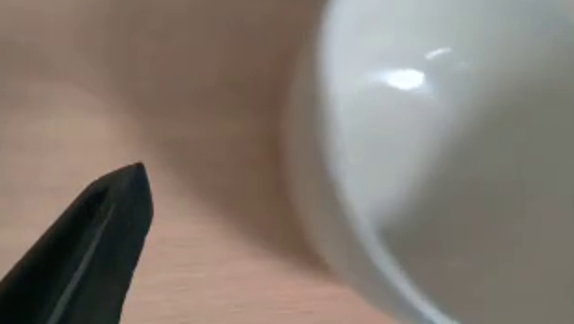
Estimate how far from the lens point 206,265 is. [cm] approx. 17.9 cm
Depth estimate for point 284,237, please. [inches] approx. 7.6 in
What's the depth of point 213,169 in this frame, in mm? approx. 187 mm
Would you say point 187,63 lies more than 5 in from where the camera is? yes
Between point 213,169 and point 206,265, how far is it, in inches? approx. 1.2 in
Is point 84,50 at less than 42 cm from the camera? yes
